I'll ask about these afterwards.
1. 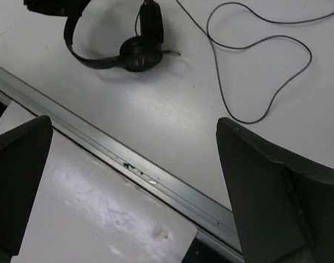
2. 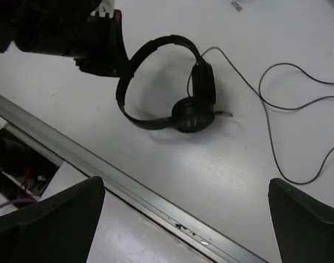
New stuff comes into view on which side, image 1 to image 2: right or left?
Left
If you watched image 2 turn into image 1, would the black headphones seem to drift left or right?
Left
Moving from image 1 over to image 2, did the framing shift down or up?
Up
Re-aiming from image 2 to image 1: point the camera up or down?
Down
